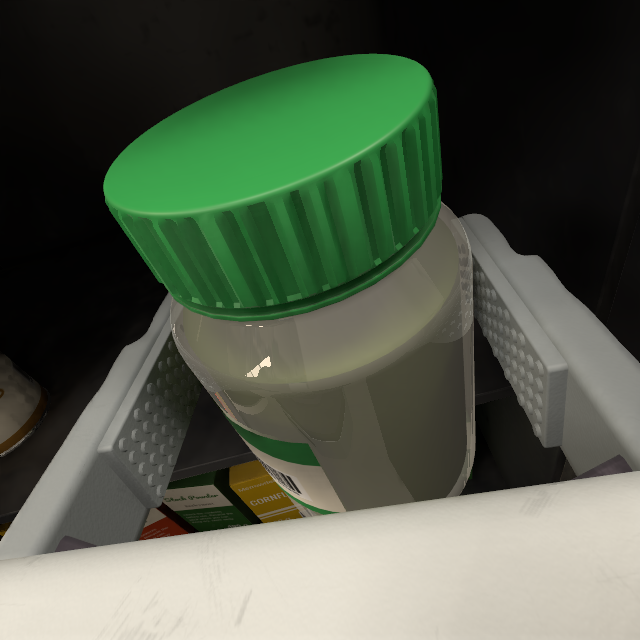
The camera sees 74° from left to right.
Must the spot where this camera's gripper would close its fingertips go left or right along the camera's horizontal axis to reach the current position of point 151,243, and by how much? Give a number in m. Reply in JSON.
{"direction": "left", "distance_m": 0.033}

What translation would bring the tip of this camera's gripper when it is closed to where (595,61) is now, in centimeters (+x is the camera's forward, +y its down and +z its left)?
(7.1, -11.7, -13.9)

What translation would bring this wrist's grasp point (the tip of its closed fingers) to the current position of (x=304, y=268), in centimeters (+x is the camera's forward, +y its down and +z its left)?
(-7.2, 0.7, 0.5)

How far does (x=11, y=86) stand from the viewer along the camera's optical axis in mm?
616

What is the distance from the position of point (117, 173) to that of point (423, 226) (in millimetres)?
65

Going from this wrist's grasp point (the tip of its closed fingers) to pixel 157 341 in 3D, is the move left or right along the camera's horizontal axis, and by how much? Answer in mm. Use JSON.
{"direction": "left", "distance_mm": 47}

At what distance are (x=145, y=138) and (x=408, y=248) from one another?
0.068 m

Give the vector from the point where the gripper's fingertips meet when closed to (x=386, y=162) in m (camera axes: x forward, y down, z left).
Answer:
(-0.075, -0.011, -0.009)

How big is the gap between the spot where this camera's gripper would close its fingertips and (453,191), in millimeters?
420

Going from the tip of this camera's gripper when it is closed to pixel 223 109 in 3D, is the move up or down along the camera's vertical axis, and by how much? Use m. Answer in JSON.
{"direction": "up", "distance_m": 0.035}

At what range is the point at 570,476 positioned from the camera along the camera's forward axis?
14.47 inches

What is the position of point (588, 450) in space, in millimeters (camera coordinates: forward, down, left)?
(71, 22, -45)

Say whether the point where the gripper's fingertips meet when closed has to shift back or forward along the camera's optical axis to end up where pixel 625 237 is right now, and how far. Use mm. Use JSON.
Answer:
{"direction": "forward", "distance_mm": 93}

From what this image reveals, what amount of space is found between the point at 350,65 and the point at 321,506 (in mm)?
124

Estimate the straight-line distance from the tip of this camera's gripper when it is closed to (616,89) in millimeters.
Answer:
184

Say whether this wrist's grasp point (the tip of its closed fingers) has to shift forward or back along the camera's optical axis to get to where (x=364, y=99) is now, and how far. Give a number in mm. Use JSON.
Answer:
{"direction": "back", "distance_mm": 64}

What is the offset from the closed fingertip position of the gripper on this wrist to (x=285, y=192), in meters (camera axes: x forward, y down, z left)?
(-0.081, -0.004, 0.007)

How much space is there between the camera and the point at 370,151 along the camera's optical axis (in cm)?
6.6

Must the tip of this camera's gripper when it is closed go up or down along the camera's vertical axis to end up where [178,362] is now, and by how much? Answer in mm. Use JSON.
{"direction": "down", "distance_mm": 27}

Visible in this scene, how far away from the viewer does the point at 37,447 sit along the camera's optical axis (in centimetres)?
45.0
